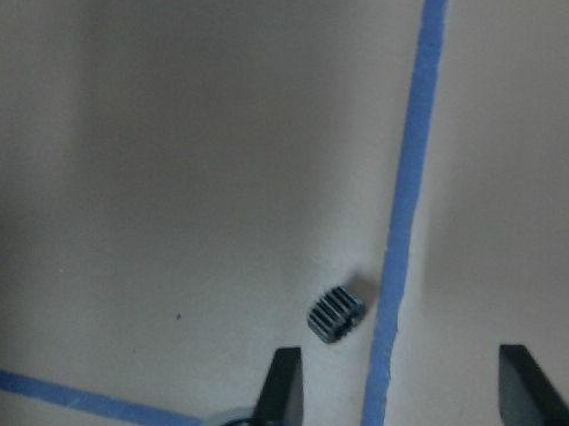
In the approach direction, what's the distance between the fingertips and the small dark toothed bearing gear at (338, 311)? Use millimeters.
Close to 62 mm.
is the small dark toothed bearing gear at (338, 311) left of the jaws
Yes
